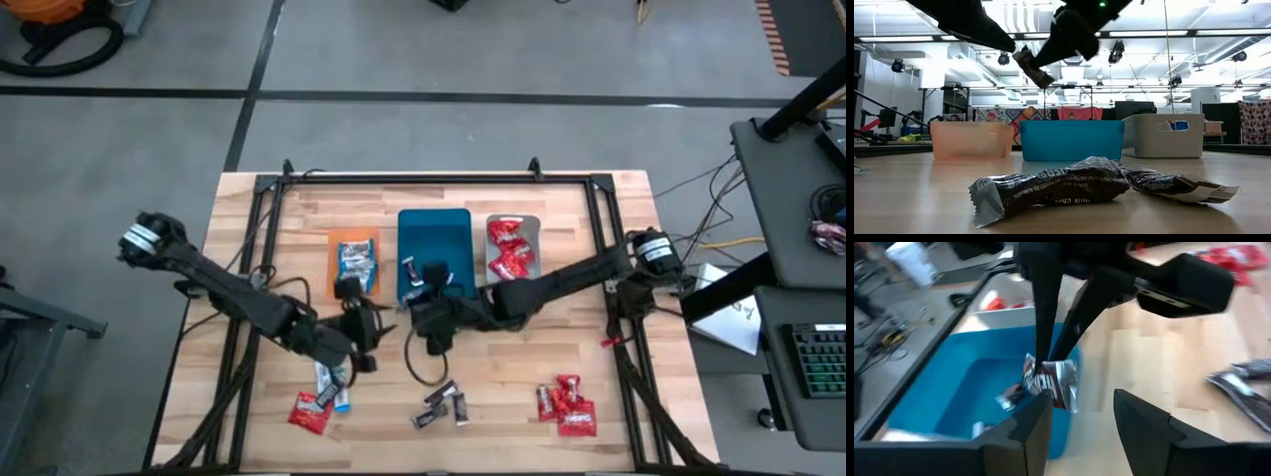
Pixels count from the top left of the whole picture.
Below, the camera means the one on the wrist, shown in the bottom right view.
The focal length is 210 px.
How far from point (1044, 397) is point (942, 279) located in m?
4.22

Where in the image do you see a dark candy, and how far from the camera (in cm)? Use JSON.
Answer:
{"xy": [1052, 381], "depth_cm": 13.2}

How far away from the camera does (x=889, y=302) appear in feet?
10.79

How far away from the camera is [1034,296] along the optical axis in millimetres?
126

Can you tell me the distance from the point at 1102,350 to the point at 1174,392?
0.13m

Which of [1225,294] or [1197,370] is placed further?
[1197,370]

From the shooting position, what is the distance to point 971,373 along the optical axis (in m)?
0.41

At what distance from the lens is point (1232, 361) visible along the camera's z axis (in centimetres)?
26.9

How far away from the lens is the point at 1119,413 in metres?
0.10

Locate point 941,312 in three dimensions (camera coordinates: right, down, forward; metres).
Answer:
(-1.590, -0.637, 2.702)

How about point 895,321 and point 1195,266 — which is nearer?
point 1195,266

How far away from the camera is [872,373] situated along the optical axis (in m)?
2.22

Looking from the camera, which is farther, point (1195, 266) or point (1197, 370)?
point (1197, 370)

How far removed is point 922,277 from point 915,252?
38.6 centimetres

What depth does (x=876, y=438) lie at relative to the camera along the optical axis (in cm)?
37.5

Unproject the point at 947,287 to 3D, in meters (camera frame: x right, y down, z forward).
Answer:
(-1.765, -1.117, 3.182)

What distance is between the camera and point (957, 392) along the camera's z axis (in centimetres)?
38.6
